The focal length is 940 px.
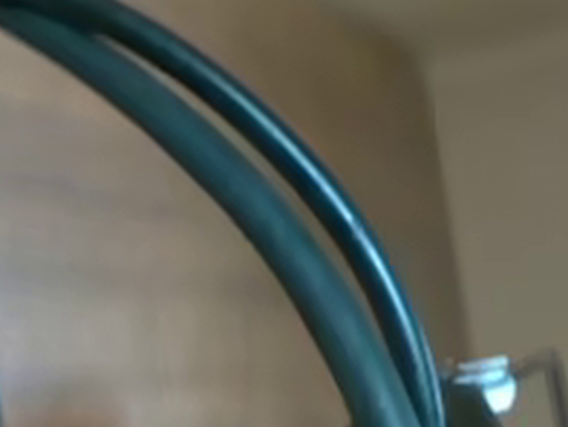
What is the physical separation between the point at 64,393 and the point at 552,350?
656 millimetres

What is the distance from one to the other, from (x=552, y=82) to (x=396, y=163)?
22.5 cm

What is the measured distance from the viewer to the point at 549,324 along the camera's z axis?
1037mm

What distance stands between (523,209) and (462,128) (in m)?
0.123

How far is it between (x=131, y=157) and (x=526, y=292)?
593 millimetres

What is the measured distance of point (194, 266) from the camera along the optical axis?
2.110 feet

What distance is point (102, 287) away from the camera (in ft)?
1.846

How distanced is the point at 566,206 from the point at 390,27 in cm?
28.5

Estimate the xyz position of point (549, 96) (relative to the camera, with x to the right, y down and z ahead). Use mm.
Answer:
(309, -134, 1055)

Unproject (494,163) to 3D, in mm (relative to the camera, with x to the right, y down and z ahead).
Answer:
(249, -58, 1085)

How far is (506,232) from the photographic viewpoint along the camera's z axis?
1.072m

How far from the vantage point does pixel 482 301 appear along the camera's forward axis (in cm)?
107.8

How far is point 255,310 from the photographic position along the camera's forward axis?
0.696m

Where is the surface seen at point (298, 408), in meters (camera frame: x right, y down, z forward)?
(0.014, 0.142, 0.723)

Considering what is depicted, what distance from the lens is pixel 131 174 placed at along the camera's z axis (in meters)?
0.604

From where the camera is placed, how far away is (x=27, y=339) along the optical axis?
507 millimetres

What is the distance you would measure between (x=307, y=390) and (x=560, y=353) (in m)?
0.412

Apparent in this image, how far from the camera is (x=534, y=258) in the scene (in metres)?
1.052
